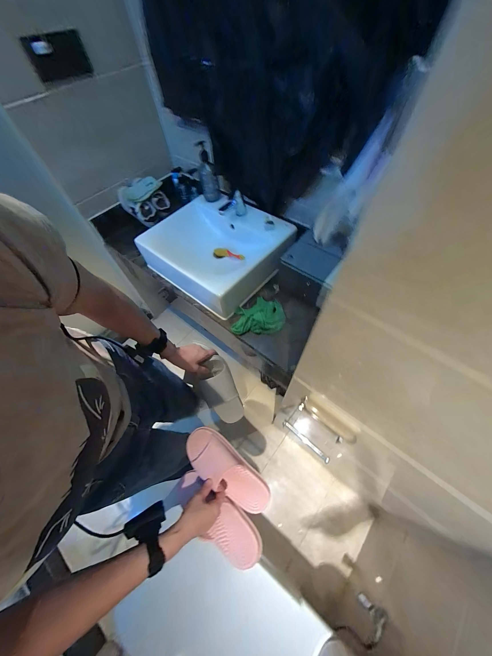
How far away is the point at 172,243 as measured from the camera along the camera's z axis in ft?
2.863

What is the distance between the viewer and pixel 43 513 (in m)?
0.201

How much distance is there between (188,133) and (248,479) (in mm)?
1232

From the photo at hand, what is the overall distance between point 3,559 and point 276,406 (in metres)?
1.145

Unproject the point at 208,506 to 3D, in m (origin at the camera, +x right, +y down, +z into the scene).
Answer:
(-0.077, 0.367, 0.458)

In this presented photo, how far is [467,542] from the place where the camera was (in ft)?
1.751

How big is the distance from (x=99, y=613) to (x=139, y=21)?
48.02 inches

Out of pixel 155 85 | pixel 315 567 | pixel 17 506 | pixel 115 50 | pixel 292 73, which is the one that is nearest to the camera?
pixel 17 506

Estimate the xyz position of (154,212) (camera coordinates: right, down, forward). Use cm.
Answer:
(-41.6, -52.6, 101.3)

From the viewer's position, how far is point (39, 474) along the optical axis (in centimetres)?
19.5

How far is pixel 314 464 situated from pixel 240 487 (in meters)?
0.664

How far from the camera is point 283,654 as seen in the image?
607 millimetres

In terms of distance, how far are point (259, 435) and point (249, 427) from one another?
0.063 meters

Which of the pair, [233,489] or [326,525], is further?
[326,525]

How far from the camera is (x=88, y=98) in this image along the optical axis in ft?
2.654

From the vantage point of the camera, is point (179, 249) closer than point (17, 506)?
No

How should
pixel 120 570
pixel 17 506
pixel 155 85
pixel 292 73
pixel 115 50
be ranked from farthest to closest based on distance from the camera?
pixel 155 85 > pixel 115 50 > pixel 292 73 > pixel 120 570 > pixel 17 506

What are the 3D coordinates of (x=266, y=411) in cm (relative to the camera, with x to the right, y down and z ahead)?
(11.3, 46.2, 123.3)

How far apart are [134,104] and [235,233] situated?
60.2 centimetres

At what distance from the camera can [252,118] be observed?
695 mm

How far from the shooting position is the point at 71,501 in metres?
0.225

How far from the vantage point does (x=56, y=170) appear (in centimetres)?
96.9

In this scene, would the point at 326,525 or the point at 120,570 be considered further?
the point at 326,525
